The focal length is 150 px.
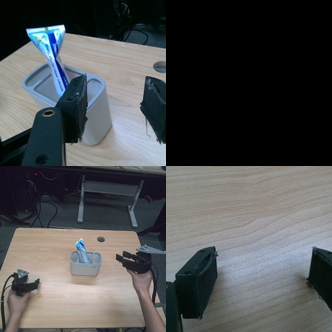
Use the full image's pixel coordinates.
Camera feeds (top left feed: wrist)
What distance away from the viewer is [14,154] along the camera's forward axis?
0.065 meters

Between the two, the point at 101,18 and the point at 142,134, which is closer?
the point at 142,134

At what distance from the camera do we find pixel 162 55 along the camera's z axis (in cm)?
39.8

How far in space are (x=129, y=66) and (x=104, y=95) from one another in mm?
210

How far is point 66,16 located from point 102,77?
122.9 cm

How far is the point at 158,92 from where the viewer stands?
3.13 inches

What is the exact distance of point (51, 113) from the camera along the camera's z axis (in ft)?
0.239

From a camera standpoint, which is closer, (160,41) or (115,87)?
(115,87)

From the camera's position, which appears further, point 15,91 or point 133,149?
point 15,91

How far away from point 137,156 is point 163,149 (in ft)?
0.149

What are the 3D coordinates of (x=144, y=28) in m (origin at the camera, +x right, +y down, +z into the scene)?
(0.743, -0.662, 1.718)

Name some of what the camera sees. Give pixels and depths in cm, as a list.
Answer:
- grey holder cup (95, 100): 20.7 cm
- blue-and-white toothpaste tube (52, 52): 24.0 cm

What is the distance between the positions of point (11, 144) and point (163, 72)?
387 mm

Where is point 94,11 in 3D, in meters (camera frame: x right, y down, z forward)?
(0.121, -0.731, 1.543)

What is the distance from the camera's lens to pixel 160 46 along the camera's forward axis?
140.8cm

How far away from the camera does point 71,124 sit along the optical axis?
7.7 centimetres

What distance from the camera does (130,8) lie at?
1661 millimetres

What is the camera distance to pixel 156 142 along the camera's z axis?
0.250 m
